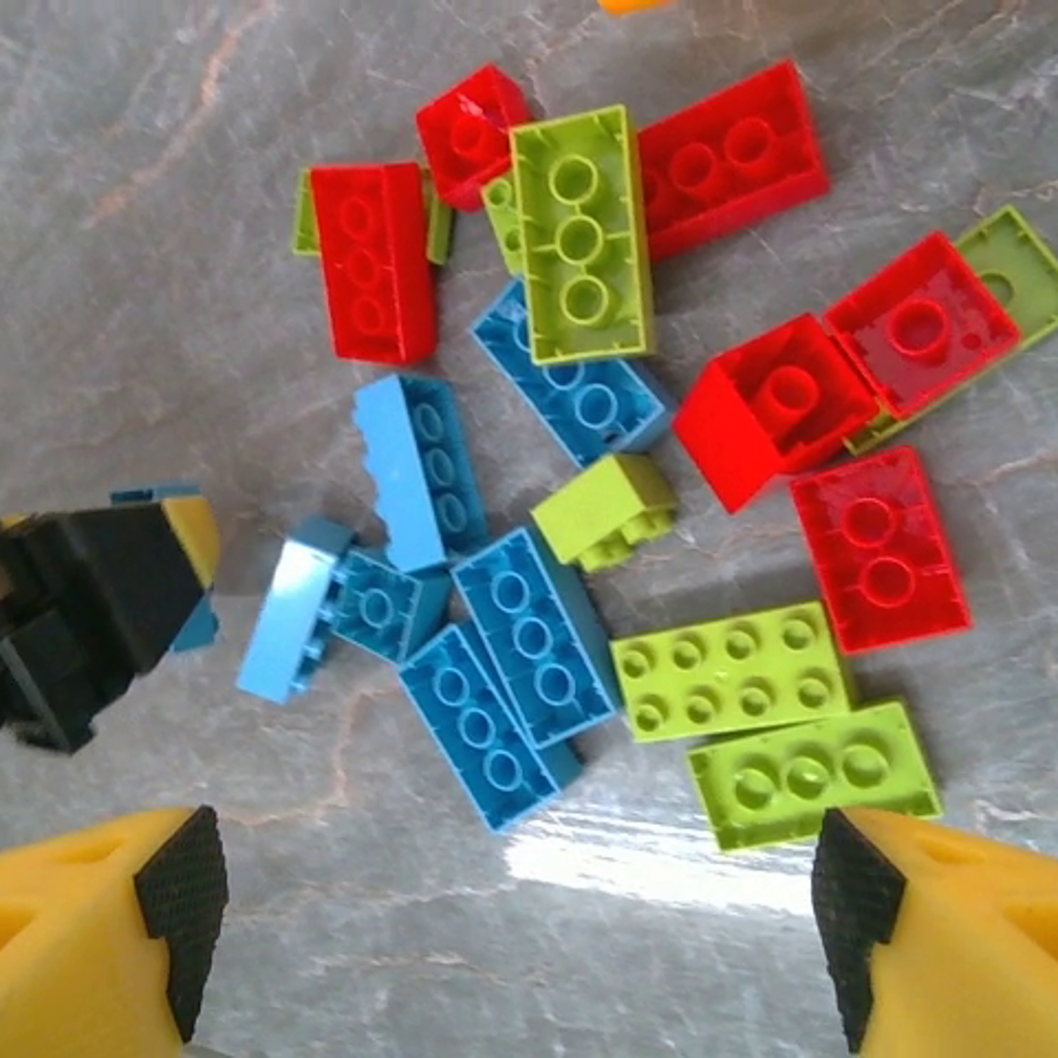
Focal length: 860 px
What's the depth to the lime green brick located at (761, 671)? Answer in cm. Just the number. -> 23.9
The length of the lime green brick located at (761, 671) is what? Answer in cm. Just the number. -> 6.3
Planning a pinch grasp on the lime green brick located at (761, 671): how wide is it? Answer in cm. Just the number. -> 3.2
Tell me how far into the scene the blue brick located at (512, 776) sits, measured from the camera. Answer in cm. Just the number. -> 28.3
